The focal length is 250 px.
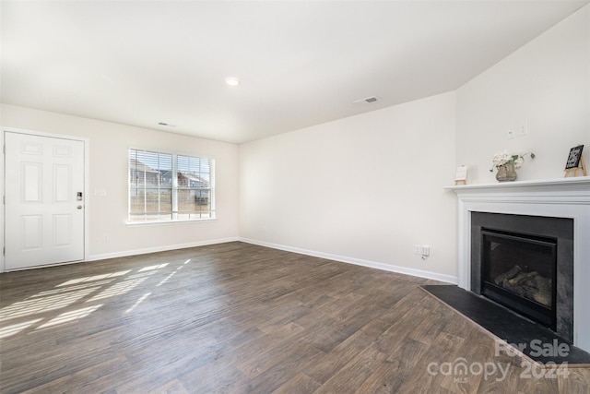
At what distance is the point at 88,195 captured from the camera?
445 cm

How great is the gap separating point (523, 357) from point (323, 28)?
9.43 feet

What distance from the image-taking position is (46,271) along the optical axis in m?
3.83

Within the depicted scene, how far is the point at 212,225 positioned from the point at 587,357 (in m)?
5.97

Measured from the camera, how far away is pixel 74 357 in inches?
70.1

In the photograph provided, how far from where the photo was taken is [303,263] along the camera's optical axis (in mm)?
4320

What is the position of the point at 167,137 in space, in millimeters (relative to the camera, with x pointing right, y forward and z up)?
(-2712, 5371, 1273)

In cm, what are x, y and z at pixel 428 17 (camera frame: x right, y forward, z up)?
(104, 196, 140)

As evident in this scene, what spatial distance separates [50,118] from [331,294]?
5.15m

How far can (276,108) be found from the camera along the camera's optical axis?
3924 mm

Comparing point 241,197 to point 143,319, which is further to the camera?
point 241,197

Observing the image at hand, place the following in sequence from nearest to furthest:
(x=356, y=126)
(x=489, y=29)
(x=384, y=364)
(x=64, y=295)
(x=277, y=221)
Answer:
(x=384, y=364) < (x=489, y=29) < (x=64, y=295) < (x=356, y=126) < (x=277, y=221)

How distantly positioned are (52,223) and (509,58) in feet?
21.6

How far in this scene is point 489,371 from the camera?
64.3 inches

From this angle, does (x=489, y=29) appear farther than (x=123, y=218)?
No

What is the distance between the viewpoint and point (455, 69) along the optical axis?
277 centimetres

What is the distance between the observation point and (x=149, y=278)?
11.6 feet

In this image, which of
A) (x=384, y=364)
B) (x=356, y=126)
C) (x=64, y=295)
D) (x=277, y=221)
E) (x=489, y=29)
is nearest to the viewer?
(x=384, y=364)

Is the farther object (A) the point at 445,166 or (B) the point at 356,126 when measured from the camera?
(B) the point at 356,126

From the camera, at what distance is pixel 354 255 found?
4.27 metres

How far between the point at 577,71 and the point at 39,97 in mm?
5969

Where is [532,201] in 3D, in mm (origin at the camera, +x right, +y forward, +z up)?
(2111, 2248, -41)

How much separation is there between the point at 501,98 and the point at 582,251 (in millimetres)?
1641
